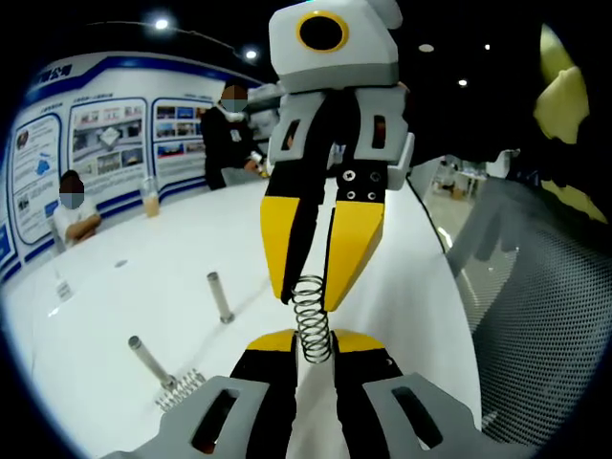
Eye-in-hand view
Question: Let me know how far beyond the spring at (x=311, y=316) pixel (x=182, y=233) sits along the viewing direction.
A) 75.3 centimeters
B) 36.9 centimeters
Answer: B)

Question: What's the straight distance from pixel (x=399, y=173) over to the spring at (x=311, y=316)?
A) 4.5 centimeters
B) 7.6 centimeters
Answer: B)

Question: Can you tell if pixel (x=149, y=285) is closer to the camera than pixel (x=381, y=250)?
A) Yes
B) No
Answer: A)

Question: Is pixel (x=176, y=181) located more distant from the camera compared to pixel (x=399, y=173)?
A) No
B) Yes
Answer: B)

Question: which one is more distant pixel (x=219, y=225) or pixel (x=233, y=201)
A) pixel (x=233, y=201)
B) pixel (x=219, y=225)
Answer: A)

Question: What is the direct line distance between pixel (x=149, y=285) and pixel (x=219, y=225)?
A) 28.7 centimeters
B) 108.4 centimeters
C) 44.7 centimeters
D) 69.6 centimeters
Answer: A)

